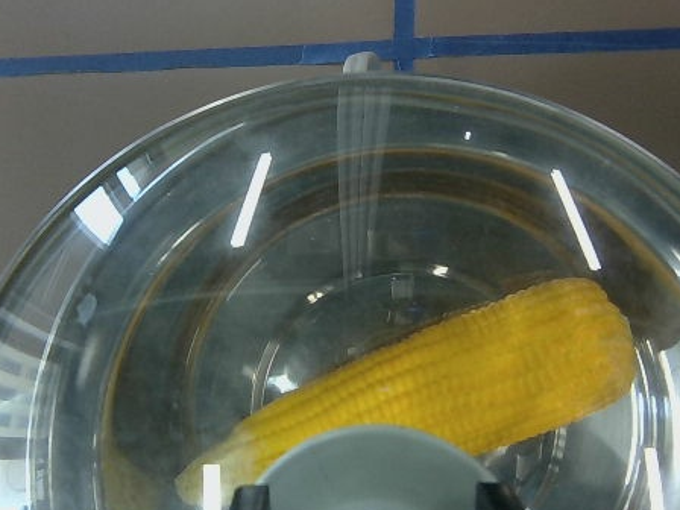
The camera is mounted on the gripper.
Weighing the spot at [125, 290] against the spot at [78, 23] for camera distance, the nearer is the spot at [125, 290].
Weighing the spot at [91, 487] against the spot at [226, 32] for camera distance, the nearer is the spot at [91, 487].
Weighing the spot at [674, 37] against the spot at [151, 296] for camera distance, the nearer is the spot at [151, 296].
